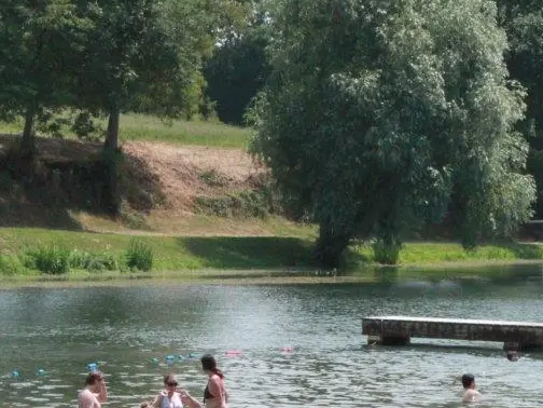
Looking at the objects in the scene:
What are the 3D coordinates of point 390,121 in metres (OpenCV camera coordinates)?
(5.17, -3.58, 68.60)

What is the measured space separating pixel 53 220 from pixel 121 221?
419 centimetres

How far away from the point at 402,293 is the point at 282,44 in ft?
55.3

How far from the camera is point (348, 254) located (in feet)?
252

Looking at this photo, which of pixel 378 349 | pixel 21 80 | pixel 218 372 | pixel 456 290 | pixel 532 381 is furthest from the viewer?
pixel 21 80

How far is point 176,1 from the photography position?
7733 centimetres

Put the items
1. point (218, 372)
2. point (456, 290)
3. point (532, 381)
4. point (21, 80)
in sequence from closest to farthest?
point (218, 372), point (532, 381), point (456, 290), point (21, 80)

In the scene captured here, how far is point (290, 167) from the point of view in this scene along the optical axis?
237 ft

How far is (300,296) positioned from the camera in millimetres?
58306

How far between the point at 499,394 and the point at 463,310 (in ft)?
66.5

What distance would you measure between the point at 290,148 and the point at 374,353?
3130 cm

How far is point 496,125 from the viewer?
70.8m

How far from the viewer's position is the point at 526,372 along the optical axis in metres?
37.5

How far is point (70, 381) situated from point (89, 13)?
43921 millimetres

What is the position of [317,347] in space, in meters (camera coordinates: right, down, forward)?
(1.21, 3.78, 41.85)

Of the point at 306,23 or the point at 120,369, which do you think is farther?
the point at 306,23

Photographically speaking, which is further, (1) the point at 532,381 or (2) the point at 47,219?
(2) the point at 47,219

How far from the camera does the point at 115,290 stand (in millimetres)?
58658

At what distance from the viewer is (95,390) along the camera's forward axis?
87.7 feet

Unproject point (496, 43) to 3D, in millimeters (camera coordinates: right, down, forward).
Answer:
(10280, -7343, 72031)

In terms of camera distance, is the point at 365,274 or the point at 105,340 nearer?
the point at 105,340

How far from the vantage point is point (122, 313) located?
49.6m

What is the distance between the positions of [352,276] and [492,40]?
12.6 m
